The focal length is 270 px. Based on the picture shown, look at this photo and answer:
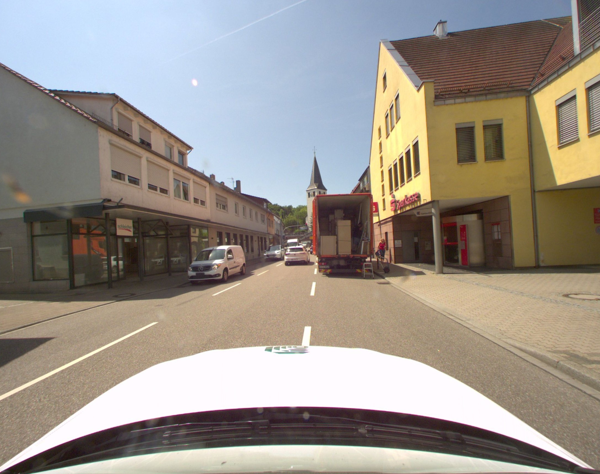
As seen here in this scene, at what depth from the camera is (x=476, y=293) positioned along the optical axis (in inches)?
298

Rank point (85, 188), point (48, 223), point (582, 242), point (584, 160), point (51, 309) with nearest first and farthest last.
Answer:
point (51, 309), point (584, 160), point (85, 188), point (582, 242), point (48, 223)

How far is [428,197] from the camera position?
12.0 m

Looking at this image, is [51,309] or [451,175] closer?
[51,309]

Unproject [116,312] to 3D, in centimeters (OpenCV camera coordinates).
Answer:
(-494, 199, 677)

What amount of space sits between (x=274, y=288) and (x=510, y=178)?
414 inches

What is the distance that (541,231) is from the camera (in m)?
11.4

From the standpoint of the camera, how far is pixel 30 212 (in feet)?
35.7

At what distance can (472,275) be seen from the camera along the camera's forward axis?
35.0 ft

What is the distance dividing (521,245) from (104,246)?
18.9 metres

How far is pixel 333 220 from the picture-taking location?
17.0m

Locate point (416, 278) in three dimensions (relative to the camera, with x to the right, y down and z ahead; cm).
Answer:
(461, 166, 1101)

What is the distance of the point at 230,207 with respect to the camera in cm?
2552

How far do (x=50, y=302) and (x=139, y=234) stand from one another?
17.2 feet

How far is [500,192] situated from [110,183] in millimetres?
16390

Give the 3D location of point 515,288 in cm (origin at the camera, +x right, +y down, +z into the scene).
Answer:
(602, 144, 791)

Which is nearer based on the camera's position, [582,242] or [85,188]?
[85,188]

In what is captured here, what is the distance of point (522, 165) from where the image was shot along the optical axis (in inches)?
454

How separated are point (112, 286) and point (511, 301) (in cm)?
1455

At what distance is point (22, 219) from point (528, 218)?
71.0 ft

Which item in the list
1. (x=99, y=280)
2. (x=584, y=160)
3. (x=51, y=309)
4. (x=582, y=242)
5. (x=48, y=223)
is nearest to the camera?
(x=51, y=309)

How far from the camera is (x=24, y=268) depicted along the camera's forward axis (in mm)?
11036
